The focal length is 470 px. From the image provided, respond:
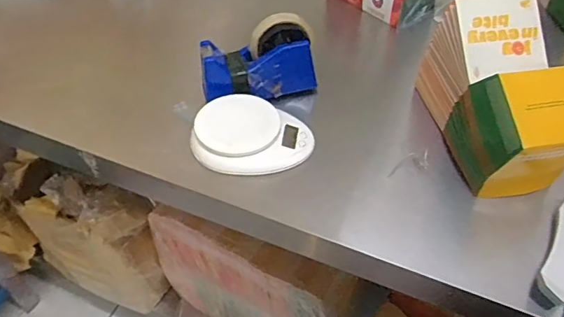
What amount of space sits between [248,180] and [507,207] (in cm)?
32.1

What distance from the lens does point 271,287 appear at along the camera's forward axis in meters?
0.864

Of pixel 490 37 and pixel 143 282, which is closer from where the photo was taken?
pixel 490 37

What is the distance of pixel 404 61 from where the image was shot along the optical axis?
84.0cm

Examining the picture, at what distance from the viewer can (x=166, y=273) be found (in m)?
1.101

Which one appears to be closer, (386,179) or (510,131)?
(510,131)

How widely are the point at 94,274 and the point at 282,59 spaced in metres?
0.691

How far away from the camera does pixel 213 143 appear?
1.941ft

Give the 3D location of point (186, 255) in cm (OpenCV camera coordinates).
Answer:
(-19.2, 19.7, 99.1)

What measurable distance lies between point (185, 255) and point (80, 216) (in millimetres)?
211

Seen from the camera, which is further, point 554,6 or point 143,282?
point 143,282

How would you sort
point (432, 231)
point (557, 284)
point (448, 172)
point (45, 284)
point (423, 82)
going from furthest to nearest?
point (45, 284) > point (423, 82) > point (448, 172) > point (432, 231) > point (557, 284)

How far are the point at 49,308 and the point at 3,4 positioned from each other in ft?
2.736

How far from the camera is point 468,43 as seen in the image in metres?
0.550

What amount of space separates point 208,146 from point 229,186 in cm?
5.5

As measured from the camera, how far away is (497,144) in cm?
50.3

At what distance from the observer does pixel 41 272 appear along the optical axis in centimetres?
132.5

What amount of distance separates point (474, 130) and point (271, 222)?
26.1cm

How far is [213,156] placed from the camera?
0.595 meters

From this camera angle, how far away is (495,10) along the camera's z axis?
544 millimetres

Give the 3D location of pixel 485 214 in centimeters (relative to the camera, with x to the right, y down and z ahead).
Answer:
(24.8, 6.8, 56.0)

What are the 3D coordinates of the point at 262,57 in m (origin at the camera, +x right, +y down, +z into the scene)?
(-0.026, -0.140, 0.657)

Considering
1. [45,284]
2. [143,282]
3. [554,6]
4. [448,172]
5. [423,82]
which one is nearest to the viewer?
[448,172]
